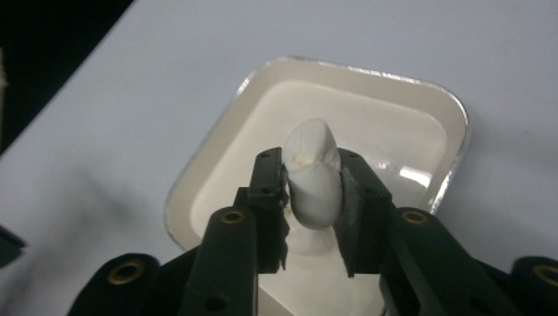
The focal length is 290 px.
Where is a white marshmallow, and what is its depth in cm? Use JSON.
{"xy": [315, 181], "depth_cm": 8.6}
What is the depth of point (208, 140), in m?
0.208
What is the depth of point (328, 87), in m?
0.204
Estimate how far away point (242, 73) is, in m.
0.254
